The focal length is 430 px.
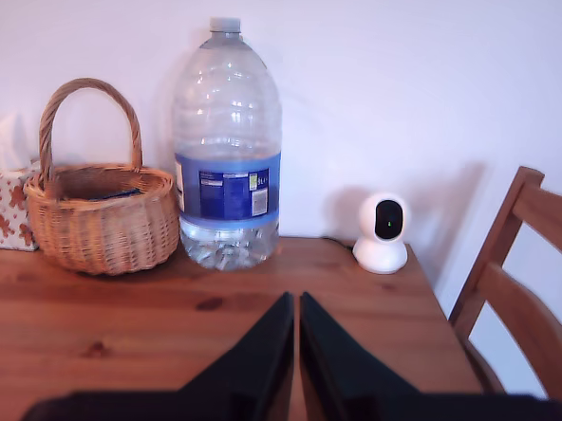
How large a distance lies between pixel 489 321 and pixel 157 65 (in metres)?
0.684

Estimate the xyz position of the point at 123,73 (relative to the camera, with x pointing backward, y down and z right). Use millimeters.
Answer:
(-671, -211, -241)

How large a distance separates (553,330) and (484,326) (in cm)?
26.5

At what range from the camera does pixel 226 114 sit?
566 mm

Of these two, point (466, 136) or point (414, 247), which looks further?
point (414, 247)

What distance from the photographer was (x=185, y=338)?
19.66 inches

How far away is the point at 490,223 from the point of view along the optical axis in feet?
2.429

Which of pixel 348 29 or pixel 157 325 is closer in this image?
pixel 157 325

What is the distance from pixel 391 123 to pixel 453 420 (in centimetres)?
66.7

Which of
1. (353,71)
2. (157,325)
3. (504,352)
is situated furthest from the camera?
(504,352)

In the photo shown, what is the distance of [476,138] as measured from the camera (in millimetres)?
684

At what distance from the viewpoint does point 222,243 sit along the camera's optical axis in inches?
24.44

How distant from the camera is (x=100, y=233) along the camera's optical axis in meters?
0.581

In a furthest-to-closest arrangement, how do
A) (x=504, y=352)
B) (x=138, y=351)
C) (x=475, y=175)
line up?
1. (x=504, y=352)
2. (x=475, y=175)
3. (x=138, y=351)

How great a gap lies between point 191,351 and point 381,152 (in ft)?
1.397

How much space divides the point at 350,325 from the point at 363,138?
30.9cm

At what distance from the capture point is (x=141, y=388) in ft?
1.404

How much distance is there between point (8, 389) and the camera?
1.385ft

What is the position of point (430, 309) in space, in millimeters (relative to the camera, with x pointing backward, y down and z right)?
(-571, 133, 200)

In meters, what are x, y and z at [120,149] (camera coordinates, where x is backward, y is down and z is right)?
(-0.722, -0.102, -0.267)

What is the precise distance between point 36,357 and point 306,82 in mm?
504

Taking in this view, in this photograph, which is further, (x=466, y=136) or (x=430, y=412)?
(x=466, y=136)

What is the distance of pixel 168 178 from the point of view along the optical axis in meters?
0.669
